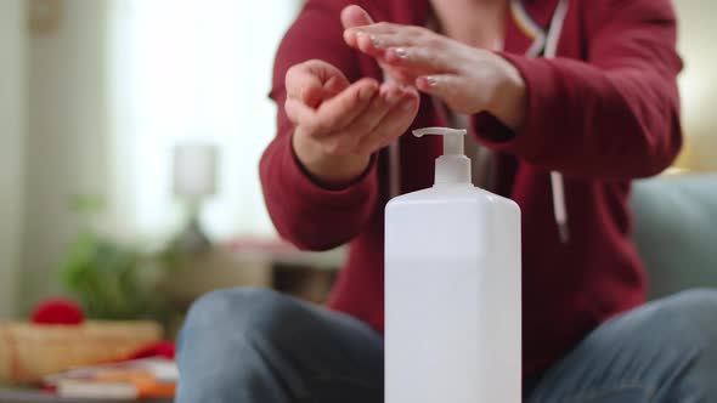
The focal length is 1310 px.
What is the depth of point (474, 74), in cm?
94.0
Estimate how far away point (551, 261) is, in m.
1.234
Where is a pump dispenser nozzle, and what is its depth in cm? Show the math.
Location: (451, 155)
Opposite edges: (439, 128), (459, 182)
Size in pixels = sqrt((459 - 439)**2 + (182 - 128)**2) = 58 px
True size ~ 4.0 cm
Distance = focal length * true size / size in pixels = 1310 * 4.0 / 58 = 90.3 cm
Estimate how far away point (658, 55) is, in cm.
125.2
